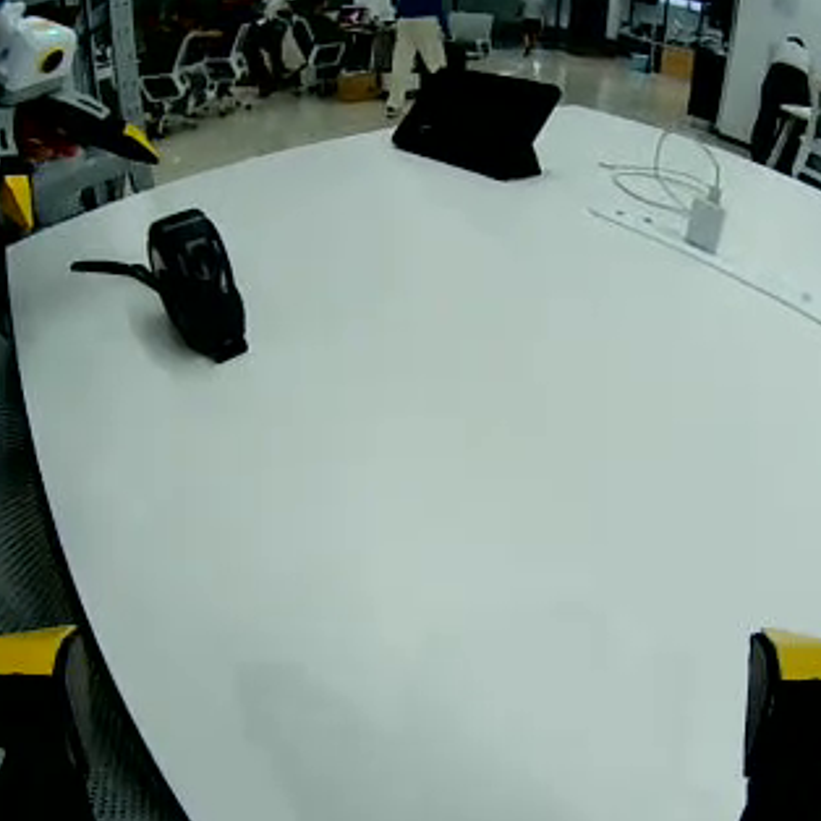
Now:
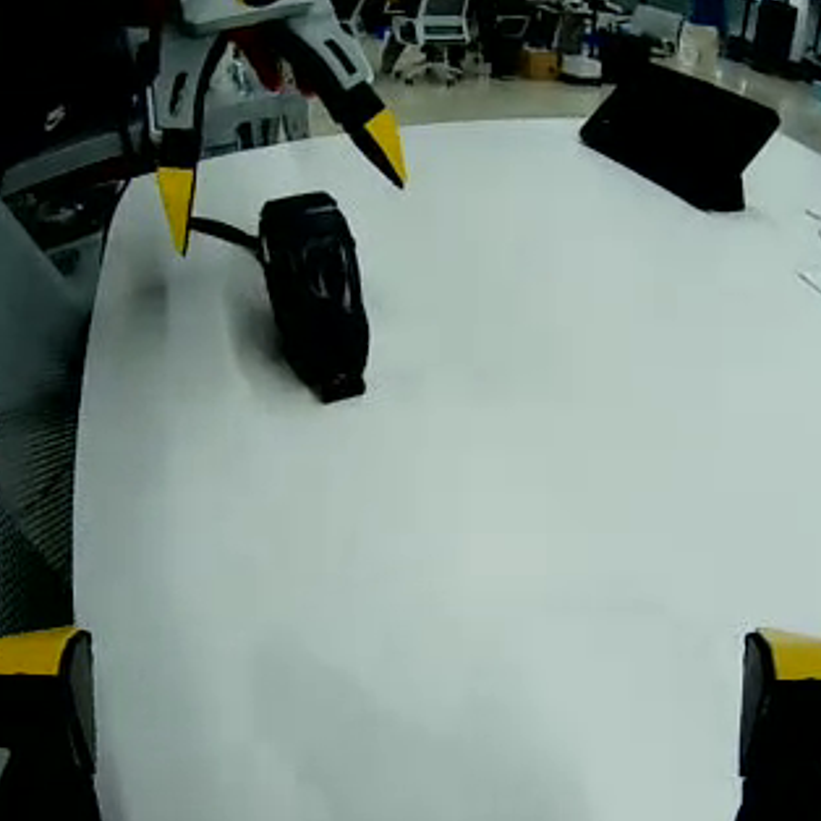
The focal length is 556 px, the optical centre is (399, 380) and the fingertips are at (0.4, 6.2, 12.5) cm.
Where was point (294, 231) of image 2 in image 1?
[176, 240]
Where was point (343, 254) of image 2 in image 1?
[217, 248]
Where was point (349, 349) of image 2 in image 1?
[231, 319]
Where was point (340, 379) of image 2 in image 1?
[228, 344]
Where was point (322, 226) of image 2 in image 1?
[198, 230]
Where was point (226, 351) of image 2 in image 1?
[135, 348]
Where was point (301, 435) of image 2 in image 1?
[208, 390]
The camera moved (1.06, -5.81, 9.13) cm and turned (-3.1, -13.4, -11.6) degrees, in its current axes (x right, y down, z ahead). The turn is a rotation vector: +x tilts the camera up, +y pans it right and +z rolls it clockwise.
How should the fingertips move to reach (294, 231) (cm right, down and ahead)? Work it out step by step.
Same point in image 1: (176, 240)
Lens distortion: too large to triangulate
Depth by eye ≈ 26.5 cm
Right of the camera ≈ -5.2 cm
Down from the camera ≈ -7.4 cm
From the fingertips = (right, down, depth) - fingertips = (-5.2, -7.4, 26.5) - (0.4, 6.2, 12.5) = (-5.6, -13.6, 14.0) cm
Would closing now pinch that exact spot? no
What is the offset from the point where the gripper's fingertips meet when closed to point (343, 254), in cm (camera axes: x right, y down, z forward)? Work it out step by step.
Same point in image 1: (217, 248)
Lens distortion: too large to triangulate
Depth by eye ≈ 27.0 cm
Right of the camera = (x - centre x) · depth / focal length = (343 - 399) · 27.0 / 556 = -2.7 cm
Down from the camera = (y - centre y) · depth / focal length = (254 - 380) · 27.0 / 556 = -6.1 cm
From the fingertips = (right, down, depth) - fingertips = (-2.7, -6.1, 27.0) - (0.4, 6.2, 12.5) = (-3.1, -12.3, 14.5) cm
Would closing now pinch that exact spot? no
